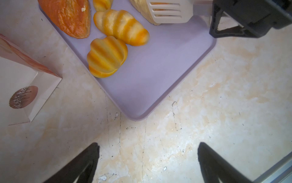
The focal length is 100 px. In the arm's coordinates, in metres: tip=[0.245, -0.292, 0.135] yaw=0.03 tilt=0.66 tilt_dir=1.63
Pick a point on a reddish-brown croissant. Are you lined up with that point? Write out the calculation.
Reddish-brown croissant: at (69, 17)
Where the gripper would land if lowered straight down: (148, 128)
Offset right in the picture ≈ -0.168 m
Offset up in the picture ≈ 0.218 m
Picture right, in the arm's axes = (cos(yaw), sin(yaw)) = (cos(0.03), sin(0.03)) = (1.000, 0.030)
Picture up, in the arm's axes = (-sin(yaw), cos(yaw)) = (-0.030, 1.000)
Move = offset right * picture right + offset up * picture up = -0.168 * (1.000, 0.030) + 0.218 * (-0.030, 1.000) = (-0.175, 0.213) m
New position = tip + move = (0.245, -0.292) + (-0.175, 0.213) = (0.070, -0.079) m
Length of the move = sqrt((-0.175)^2 + 0.213^2) = 0.276 m
Lined up (within 0.02 m)? 0.276 >= 0.02, so no
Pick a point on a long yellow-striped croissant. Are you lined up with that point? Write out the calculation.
Long yellow-striped croissant: at (121, 26)
Where the gripper would land if lowered straight down: (148, 128)
Offset right in the picture ≈ -0.054 m
Offset up in the picture ≈ 0.195 m
Picture right, in the arm's axes = (cos(yaw), sin(yaw)) = (cos(0.03), sin(0.03)) = (1.000, 0.030)
Picture up, in the arm's axes = (-sin(yaw), cos(yaw)) = (-0.030, 1.000)
Move = offset right * picture right + offset up * picture up = -0.054 * (1.000, 0.030) + 0.195 * (-0.030, 1.000) = (-0.060, 0.193) m
New position = tip + move = (0.245, -0.292) + (-0.060, 0.193) = (0.185, -0.099) m
Length of the move = sqrt((-0.060)^2 + 0.193^2) = 0.202 m
Lined up (within 0.02 m)? 0.202 >= 0.02, so no
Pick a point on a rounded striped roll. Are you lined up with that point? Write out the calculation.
Rounded striped roll: at (107, 56)
Where the gripper would land if lowered straight down: (148, 128)
Offset right in the picture ≈ -0.076 m
Offset up in the picture ≈ 0.127 m
Picture right, in the arm's axes = (cos(yaw), sin(yaw)) = (cos(0.03), sin(0.03)) = (1.000, 0.030)
Picture up, in the arm's axes = (-sin(yaw), cos(yaw)) = (-0.030, 1.000)
Move = offset right * picture right + offset up * picture up = -0.076 * (1.000, 0.030) + 0.127 * (-0.030, 1.000) = (-0.080, 0.125) m
New position = tip + move = (0.245, -0.292) + (-0.080, 0.125) = (0.165, -0.167) m
Length of the move = sqrt((-0.080)^2 + 0.125^2) = 0.148 m
Lined up (within 0.02 m)? 0.148 >= 0.02, so no
